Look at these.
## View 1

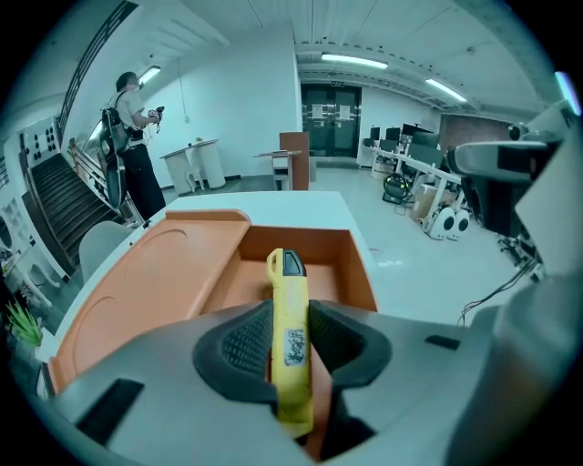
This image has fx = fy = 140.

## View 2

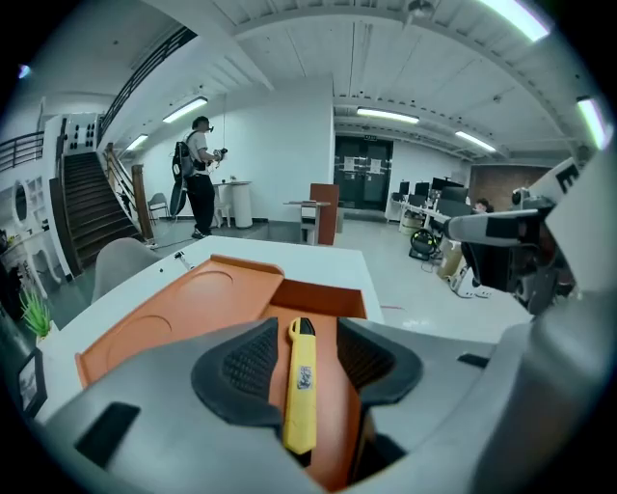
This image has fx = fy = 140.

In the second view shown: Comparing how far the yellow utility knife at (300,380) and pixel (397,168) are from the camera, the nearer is the yellow utility knife at (300,380).
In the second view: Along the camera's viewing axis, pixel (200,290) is 16 cm out.
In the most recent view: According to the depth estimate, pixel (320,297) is 21 cm from the camera.
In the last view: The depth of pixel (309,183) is 230 cm.
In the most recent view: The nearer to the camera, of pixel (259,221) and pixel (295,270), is pixel (295,270).
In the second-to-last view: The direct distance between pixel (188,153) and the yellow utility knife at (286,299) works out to 304 cm.
